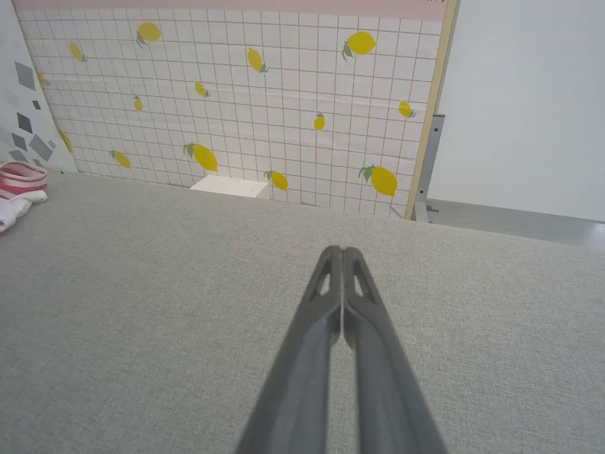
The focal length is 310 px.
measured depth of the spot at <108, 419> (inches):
8.6
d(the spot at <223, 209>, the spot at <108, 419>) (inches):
11.1
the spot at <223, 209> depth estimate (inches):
17.9
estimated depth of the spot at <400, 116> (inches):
32.0
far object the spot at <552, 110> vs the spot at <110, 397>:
spot at <552, 110>
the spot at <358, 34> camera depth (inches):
29.2
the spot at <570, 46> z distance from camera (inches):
29.6
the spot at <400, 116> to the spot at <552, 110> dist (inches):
18.8
